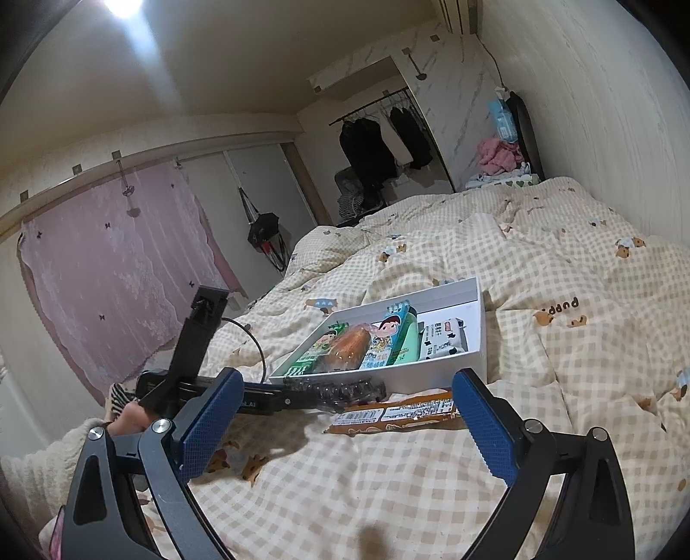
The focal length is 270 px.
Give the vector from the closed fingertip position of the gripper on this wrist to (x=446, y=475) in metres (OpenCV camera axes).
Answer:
(0.060, 0.077, 0.000)

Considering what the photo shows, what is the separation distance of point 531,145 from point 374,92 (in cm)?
173.6

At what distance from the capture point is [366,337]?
0.345 metres

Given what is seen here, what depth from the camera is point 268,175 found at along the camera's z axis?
2.372 meters

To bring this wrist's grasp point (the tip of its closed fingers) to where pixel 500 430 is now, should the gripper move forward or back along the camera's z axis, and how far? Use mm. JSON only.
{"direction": "back", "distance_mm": 64}

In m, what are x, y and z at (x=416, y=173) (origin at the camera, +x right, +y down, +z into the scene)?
(0.705, -1.231, 2.447)

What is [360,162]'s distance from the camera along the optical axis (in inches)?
90.33

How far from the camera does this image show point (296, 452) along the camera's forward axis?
7.35 inches

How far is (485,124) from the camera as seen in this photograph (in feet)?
5.013

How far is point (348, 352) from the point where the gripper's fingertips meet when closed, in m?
0.193

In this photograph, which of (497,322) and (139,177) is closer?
(497,322)

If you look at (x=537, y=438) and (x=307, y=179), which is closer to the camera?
(x=537, y=438)

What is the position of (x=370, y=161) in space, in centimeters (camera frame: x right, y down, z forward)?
(21.8, -125.2, 228.8)

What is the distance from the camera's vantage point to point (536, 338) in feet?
0.732

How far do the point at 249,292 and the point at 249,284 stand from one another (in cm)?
6.3

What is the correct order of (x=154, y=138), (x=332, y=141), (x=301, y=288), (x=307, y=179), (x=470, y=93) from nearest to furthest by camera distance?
(x=301, y=288)
(x=154, y=138)
(x=470, y=93)
(x=332, y=141)
(x=307, y=179)

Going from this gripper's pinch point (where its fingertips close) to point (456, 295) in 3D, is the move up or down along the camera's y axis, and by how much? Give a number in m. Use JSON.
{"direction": "up", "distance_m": 0.035}

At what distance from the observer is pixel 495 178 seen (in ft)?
3.881

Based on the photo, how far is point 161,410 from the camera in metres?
0.164

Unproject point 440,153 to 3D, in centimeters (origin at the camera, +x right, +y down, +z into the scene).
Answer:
(74.9, -112.9, 182.6)

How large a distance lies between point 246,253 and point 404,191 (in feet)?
5.639

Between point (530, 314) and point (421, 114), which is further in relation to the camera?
point (421, 114)

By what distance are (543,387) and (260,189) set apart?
2542 millimetres

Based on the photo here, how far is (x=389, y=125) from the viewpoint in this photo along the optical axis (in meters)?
1.930

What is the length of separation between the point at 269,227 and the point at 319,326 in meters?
1.867

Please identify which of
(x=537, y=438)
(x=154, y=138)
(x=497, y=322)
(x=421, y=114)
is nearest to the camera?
(x=537, y=438)

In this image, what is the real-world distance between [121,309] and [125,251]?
0.354 m
